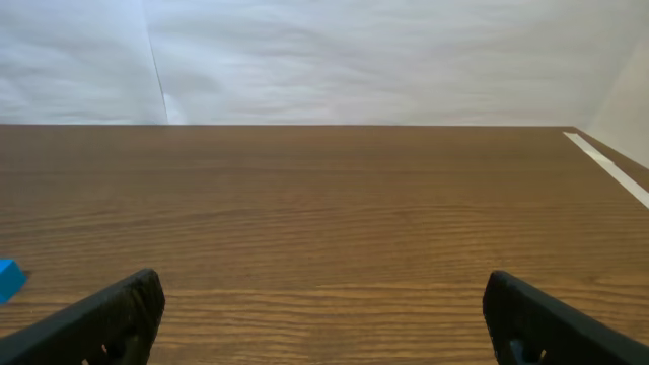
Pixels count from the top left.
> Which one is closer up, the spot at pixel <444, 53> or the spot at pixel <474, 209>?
spot at pixel <474, 209>
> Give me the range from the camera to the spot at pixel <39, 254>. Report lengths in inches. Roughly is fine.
13
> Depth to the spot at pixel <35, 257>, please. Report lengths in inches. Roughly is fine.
13
